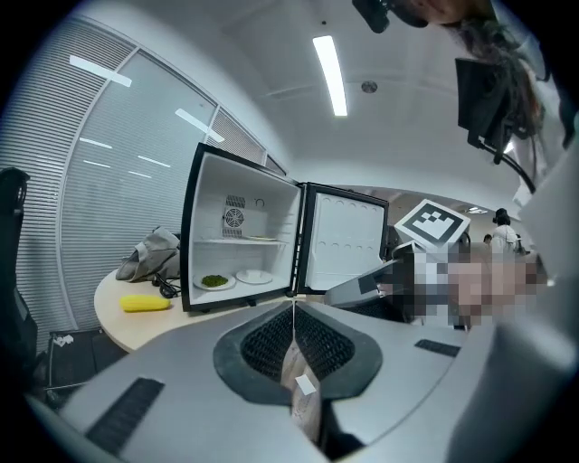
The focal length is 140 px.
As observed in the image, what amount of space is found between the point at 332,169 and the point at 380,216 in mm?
2634

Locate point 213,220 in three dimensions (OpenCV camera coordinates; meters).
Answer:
(-0.322, -0.052, 0.519)

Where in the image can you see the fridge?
(240,236)

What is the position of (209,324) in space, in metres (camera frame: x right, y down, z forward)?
(-0.049, 0.056, 0.066)

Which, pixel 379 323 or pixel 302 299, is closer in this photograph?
pixel 379 323

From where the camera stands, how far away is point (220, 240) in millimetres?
401

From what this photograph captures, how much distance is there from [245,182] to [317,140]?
10.428ft

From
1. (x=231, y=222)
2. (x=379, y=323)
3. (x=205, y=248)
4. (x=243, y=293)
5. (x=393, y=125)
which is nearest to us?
(x=379, y=323)

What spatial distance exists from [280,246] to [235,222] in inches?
9.04

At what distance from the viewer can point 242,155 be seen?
171.1 centimetres

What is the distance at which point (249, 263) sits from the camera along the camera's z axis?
644mm

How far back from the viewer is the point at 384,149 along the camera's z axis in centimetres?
234.0

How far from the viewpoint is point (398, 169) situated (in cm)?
230.1

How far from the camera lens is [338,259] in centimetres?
55.6

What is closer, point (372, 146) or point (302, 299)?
point (302, 299)

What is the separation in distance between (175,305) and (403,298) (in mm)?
561

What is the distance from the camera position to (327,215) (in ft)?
1.786

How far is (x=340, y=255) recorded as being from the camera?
556mm
